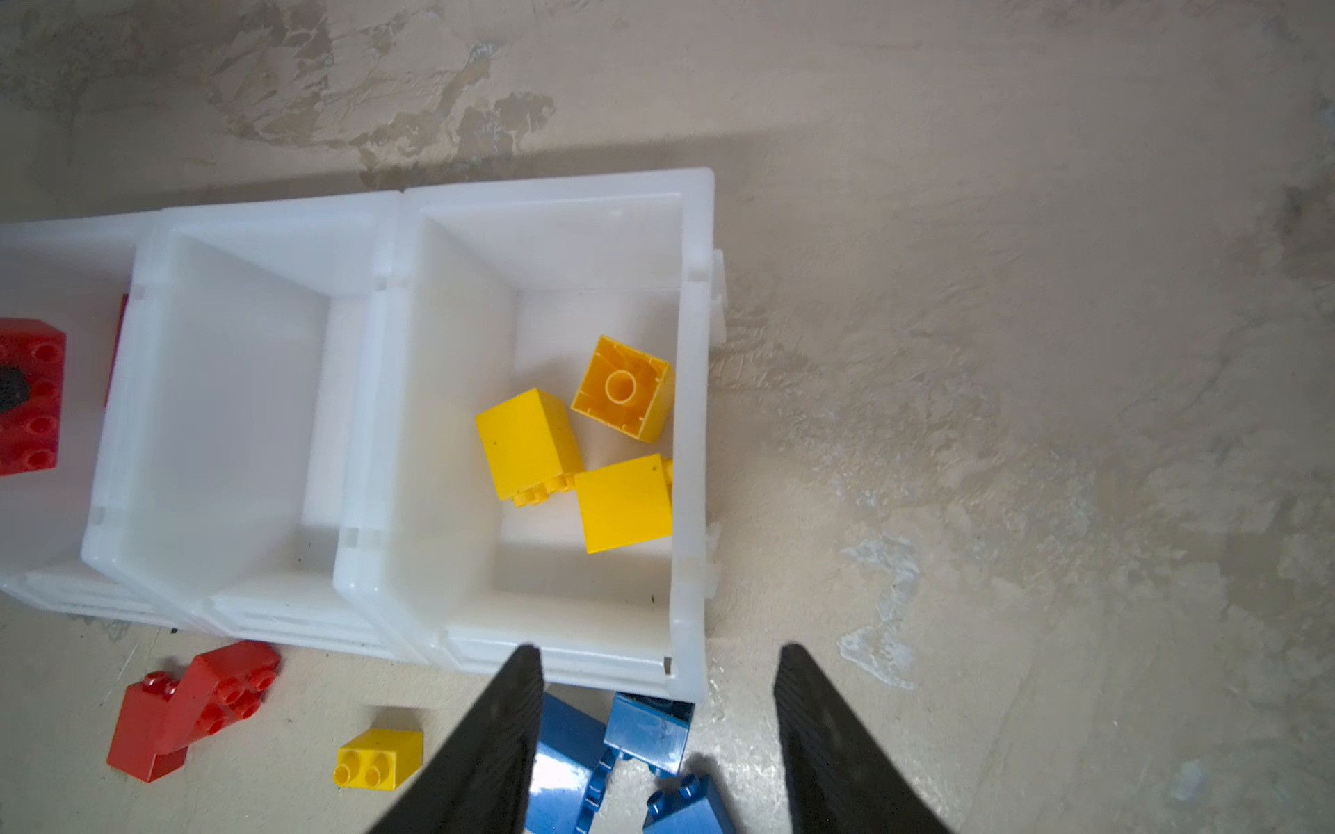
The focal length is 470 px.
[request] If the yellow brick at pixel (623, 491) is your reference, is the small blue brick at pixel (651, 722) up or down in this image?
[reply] down
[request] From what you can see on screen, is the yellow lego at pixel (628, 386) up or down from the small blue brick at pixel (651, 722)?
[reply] up
